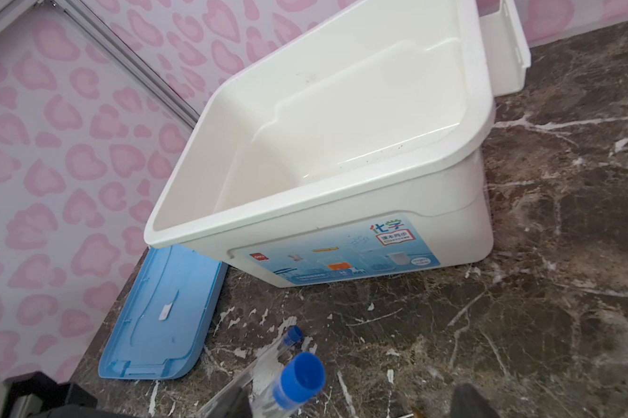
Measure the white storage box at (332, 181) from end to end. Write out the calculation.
Physical size ≈ 30.9 cm
Endpoints: (211, 256), (529, 62)
Apparent size = √((529 − 211)² + (256 − 62)²) = 373 px
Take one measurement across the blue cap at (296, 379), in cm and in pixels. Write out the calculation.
Physical size ≈ 1.4 cm
Endpoints: (285, 368), (313, 395)
Apparent size = √((313 − 285)² + (395 − 368)²) = 39 px
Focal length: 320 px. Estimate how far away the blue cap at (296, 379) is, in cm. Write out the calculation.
Distance = focal length × physical size ÷ apparent size = 320 × 1.4 ÷ 39 = 11.5 cm
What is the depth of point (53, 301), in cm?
63.2
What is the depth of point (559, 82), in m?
0.360
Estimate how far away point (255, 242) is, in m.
0.294
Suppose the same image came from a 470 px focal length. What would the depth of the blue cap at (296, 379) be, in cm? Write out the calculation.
Distance = focal length × physical size ÷ apparent size = 470 × 1.4 ÷ 39 = 16.9 cm
